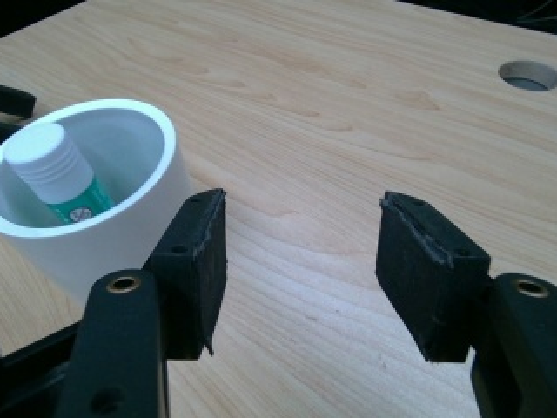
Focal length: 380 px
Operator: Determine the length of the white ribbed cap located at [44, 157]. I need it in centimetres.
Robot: 3.4 centimetres, roughly.
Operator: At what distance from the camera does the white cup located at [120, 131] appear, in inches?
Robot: The depth is 7.8 inches.
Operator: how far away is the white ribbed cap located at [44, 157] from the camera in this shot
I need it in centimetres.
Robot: Approximately 15.1 centimetres.
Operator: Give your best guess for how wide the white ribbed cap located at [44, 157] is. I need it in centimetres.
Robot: I'd put it at 2.4 centimetres.
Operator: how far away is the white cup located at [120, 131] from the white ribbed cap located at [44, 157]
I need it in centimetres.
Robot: Roughly 5.2 centimetres.
